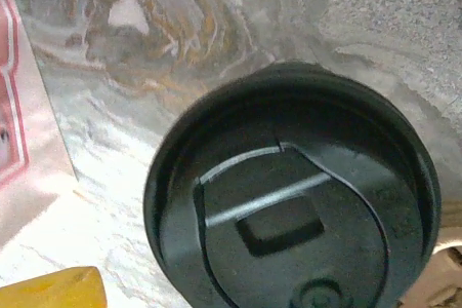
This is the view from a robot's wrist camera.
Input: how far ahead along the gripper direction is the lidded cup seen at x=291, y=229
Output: 13 millimetres
